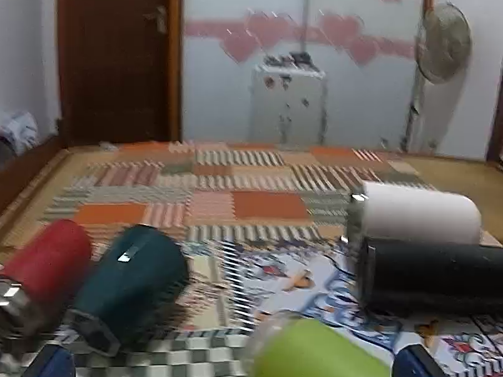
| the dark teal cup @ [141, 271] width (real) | 2.2 in |
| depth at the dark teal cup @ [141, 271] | 10.1 in |
